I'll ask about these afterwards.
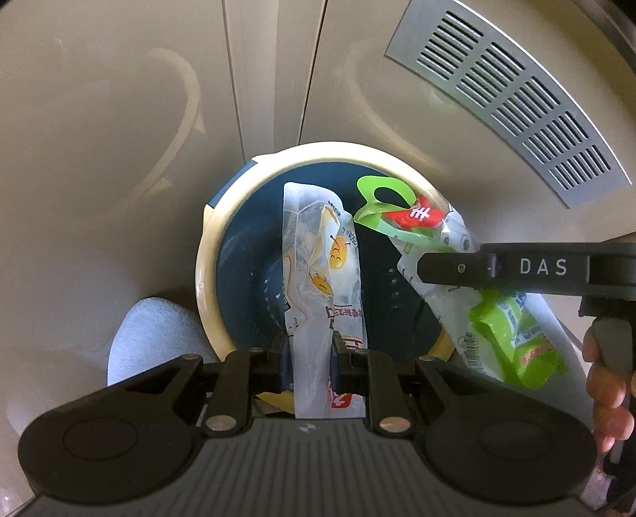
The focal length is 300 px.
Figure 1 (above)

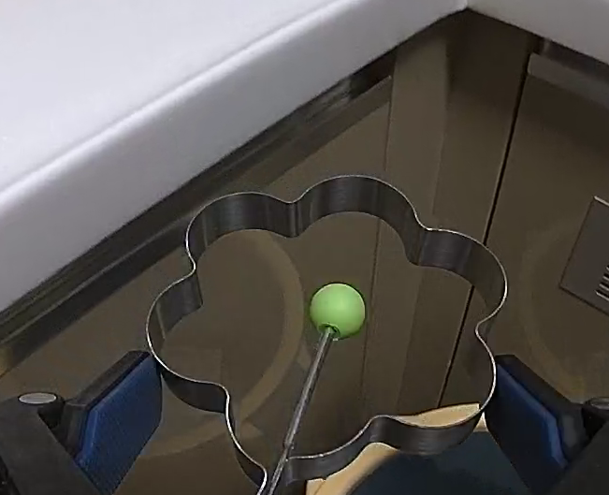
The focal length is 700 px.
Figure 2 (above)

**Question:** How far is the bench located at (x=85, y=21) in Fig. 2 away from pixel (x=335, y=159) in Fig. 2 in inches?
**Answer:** Around 5.7 inches.

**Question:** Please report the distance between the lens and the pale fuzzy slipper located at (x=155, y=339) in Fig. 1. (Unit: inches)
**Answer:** Around 10.0 inches.

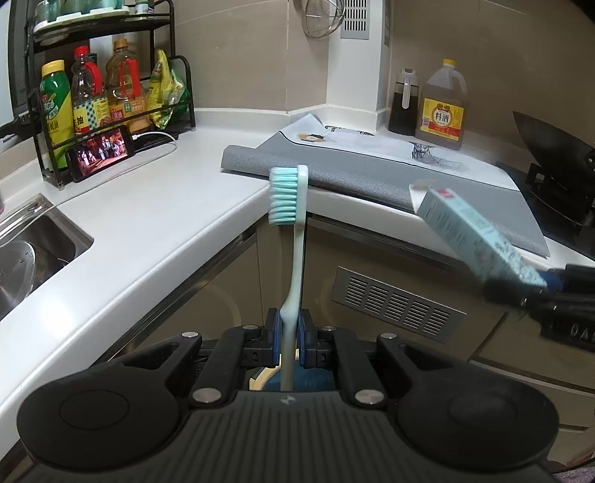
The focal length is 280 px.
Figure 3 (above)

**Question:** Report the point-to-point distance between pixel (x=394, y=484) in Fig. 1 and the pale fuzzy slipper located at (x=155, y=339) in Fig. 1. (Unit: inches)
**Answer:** Around 10.7 inches.

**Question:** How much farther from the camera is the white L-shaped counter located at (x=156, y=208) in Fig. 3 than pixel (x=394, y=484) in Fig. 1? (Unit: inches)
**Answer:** 11.6 inches.

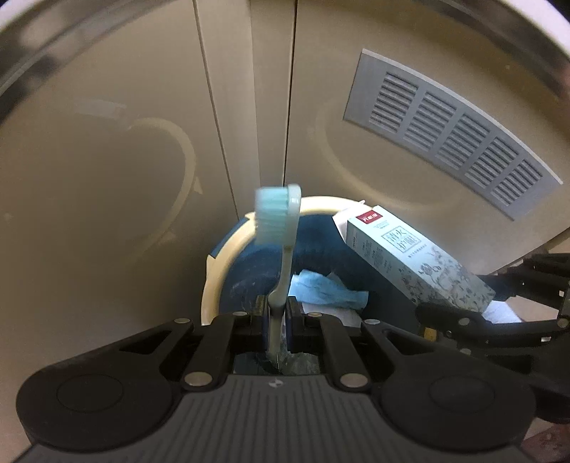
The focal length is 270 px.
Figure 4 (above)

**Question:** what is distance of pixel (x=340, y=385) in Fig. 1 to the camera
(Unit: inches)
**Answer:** Around 4.0 inches.

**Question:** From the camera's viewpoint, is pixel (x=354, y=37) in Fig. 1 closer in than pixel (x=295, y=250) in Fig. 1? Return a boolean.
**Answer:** False

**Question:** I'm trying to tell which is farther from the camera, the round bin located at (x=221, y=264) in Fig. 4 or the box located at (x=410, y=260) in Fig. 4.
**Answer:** The round bin.

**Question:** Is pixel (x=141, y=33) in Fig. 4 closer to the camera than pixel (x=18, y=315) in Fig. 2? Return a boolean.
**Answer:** True

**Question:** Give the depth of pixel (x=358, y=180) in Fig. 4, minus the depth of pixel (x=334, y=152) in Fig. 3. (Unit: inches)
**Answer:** -6.4 inches.

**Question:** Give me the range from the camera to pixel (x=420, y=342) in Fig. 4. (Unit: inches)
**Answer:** Around 2.9 inches.

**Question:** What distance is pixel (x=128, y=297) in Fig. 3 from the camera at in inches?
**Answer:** Around 8.5 inches.

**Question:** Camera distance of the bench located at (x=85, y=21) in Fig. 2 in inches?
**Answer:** Around 10.8 inches.

